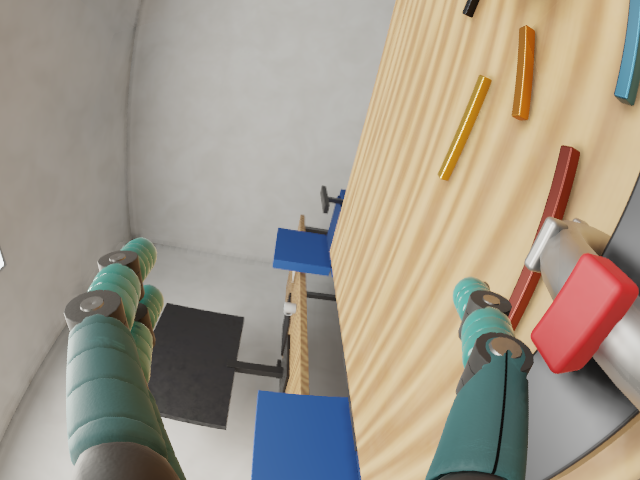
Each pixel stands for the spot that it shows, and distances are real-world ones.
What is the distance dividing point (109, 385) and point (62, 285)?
3.267 metres

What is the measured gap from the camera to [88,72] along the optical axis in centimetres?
192.0

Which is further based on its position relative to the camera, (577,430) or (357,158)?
(357,158)

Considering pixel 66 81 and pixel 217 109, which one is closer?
pixel 66 81

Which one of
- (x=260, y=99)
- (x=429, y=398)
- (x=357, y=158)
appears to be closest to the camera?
(x=429, y=398)

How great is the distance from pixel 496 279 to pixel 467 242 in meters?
0.065

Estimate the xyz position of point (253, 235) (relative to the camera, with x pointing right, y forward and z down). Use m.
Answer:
(-0.843, 3.804, -0.057)

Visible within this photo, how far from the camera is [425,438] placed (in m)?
0.290

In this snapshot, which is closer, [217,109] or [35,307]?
[35,307]

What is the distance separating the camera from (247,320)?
3.044m

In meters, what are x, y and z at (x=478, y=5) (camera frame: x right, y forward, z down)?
(0.213, 0.285, -0.315)

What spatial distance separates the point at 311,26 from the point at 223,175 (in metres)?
1.939

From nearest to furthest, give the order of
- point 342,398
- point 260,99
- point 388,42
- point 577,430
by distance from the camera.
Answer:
point 577,430 < point 388,42 < point 342,398 < point 260,99

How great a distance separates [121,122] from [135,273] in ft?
12.348

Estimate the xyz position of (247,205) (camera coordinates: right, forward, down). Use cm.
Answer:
(-87.4, 359.2, -41.6)

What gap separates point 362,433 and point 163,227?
3.885 m

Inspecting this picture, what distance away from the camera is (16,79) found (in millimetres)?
1114

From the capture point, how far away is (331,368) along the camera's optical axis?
2.741 metres

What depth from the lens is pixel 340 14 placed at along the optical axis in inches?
100.07

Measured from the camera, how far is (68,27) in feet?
4.619

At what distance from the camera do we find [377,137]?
27.45 inches

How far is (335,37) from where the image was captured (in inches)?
105.22

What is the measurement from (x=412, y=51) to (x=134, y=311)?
2.118 feet
